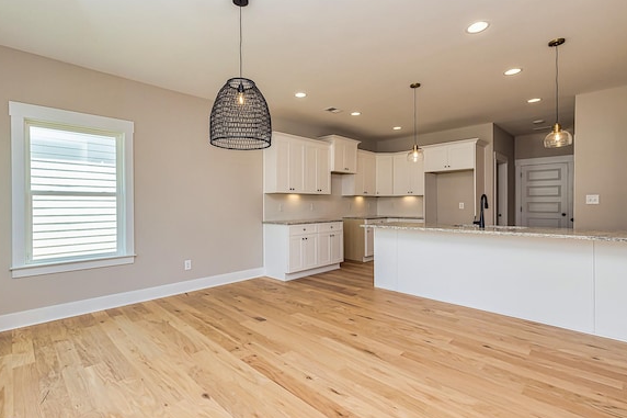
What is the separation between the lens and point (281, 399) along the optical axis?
1953mm

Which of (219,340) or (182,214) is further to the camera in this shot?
(182,214)

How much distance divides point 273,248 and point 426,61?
3.31m

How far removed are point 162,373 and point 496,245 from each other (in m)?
3.34

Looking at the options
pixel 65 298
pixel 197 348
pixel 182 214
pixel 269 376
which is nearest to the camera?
pixel 269 376

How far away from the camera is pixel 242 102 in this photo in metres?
2.23

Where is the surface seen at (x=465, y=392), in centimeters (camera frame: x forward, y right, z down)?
(205, 94, 114)

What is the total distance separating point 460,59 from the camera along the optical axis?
339 centimetres

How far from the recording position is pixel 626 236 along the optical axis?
2765mm

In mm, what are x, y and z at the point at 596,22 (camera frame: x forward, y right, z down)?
(2746, 2327, -1535)

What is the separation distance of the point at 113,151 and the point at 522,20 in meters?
4.26

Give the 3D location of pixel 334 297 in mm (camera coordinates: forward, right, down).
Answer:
(4068, 262, 1118)

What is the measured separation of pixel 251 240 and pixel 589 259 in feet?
13.3

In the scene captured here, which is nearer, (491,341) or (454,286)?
(491,341)

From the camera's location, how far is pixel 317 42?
2.98 m

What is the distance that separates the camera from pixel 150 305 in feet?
12.2

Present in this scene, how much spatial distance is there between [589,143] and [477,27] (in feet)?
9.59

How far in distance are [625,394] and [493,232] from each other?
159cm

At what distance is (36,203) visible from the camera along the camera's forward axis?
3139 mm

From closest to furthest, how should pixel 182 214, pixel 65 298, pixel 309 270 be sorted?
pixel 65 298 → pixel 182 214 → pixel 309 270

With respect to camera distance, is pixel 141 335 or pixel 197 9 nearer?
pixel 197 9

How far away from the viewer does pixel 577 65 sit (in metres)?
3.58

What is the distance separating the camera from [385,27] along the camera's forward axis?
9.07 feet
